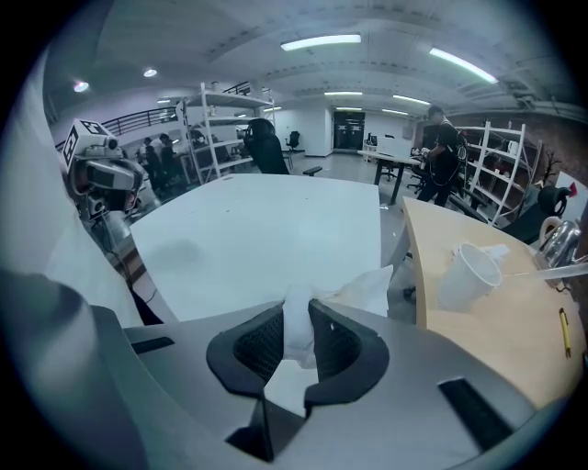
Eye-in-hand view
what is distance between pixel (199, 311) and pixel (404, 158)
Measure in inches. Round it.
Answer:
Around 85 in, point to point.
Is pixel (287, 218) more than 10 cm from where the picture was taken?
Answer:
yes
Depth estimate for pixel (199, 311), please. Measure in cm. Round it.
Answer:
The camera is 14 cm from pixel (199, 311).
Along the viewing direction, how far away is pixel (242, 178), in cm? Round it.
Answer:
63 cm, roughly.
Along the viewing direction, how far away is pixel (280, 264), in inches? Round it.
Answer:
About 8 in.
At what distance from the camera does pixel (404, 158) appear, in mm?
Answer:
Approximately 1374 mm.
